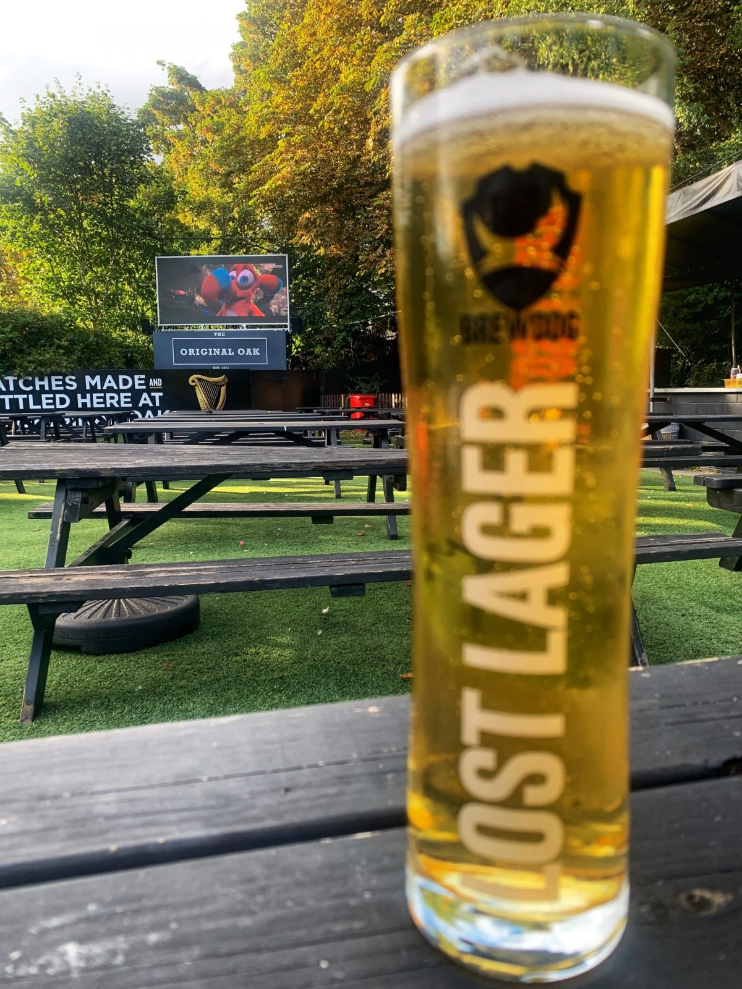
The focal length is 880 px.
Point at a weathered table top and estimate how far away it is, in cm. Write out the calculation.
Position in the image: (251, 424)
Endpoints: (103, 430), (400, 424)
Size in pixels = √((400 - 103)² + (430 - 424)²) = 297 px
True size ≈ 145.1 cm
Depth = focal length × true size / size in pixels = 880 × 145.1 / 297 = 429.9 cm
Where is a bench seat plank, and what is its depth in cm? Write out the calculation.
Position in the image: (248, 509)
Endpoints: (29, 514), (409, 509)
Size in pixels = √((409 - 29)² + (514 - 509)²) = 380 px
True size ≈ 141.1 cm
Depth = focal length × true size / size in pixels = 880 × 141.1 / 380 = 326.8 cm
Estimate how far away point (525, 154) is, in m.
0.730
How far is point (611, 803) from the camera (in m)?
0.767
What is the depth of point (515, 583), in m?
0.744
